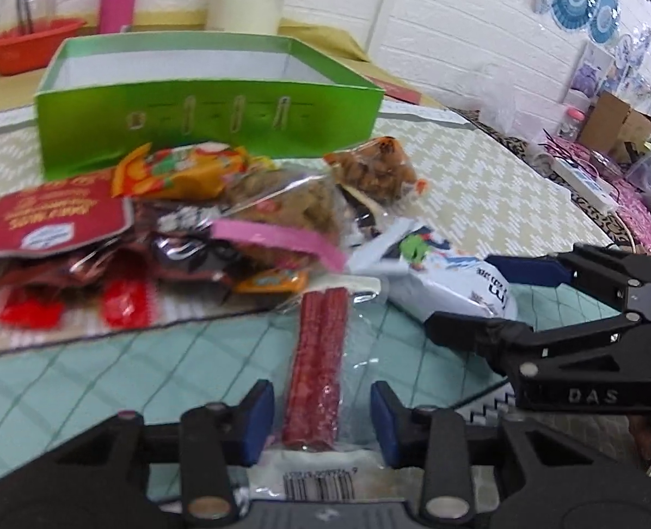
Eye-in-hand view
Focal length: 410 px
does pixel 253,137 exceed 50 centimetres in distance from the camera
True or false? False.
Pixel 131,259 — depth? 7.7 inches.
